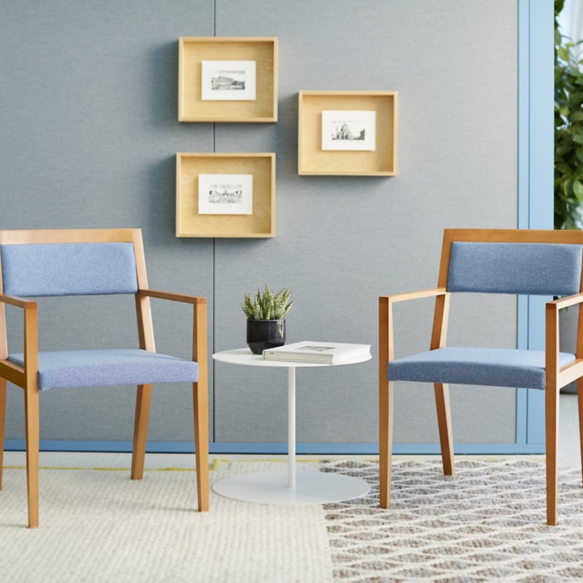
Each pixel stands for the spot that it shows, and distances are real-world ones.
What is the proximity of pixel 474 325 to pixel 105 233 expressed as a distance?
1.44 metres

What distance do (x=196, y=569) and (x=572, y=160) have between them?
3384mm

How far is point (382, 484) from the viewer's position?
8.58 feet

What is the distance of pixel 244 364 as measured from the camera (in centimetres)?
263

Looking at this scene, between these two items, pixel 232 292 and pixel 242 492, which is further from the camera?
pixel 232 292

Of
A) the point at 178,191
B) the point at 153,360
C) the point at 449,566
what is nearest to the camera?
the point at 449,566

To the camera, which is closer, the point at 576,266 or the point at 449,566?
the point at 449,566

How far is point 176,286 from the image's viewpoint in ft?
11.1

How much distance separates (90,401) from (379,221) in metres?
1.32

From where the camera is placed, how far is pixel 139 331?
301 cm

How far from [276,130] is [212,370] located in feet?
3.14

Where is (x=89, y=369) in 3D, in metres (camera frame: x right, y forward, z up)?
(-0.56, 2.45, -0.22)

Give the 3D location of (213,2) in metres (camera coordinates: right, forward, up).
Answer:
(-0.30, 3.33, 1.10)

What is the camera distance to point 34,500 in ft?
7.93

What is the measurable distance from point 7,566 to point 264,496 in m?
0.85

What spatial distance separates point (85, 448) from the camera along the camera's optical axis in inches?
133

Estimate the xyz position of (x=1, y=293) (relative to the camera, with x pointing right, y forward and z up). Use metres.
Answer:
(-0.92, 2.77, -0.01)

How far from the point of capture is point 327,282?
3.37 meters

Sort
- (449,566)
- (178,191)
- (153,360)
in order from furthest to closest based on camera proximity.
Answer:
(178,191)
(153,360)
(449,566)

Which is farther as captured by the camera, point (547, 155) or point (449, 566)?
point (547, 155)

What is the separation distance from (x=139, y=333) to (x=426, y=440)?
1.20 m

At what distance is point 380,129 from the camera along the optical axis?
10.9ft

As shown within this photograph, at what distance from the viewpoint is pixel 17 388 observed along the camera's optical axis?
11.0ft
